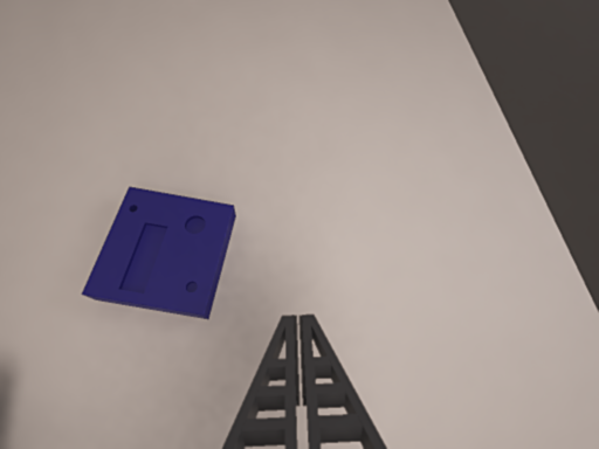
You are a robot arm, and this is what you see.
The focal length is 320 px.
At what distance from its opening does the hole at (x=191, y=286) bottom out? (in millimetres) 4 millimetres
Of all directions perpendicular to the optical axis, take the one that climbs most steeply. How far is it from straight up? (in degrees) 65°
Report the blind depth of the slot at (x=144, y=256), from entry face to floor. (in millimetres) 4 millimetres
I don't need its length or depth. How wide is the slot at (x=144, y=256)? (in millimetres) 18 millimetres
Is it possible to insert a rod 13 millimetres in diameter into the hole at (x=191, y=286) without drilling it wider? nope
